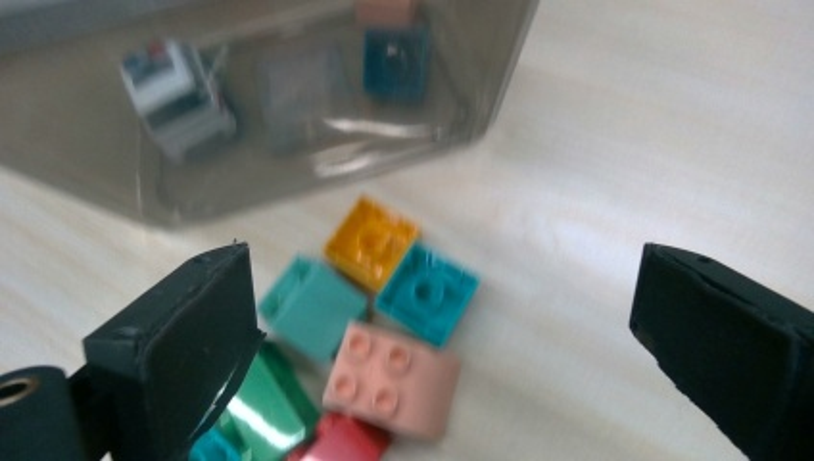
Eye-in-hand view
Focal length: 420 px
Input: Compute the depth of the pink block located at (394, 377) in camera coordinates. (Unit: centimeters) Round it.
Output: About 16cm
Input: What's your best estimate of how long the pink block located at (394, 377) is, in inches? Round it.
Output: About 2in
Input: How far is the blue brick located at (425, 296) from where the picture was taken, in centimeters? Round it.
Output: About 17cm
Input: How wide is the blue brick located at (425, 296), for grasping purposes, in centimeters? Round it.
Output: About 3cm
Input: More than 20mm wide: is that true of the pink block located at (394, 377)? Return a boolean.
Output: True
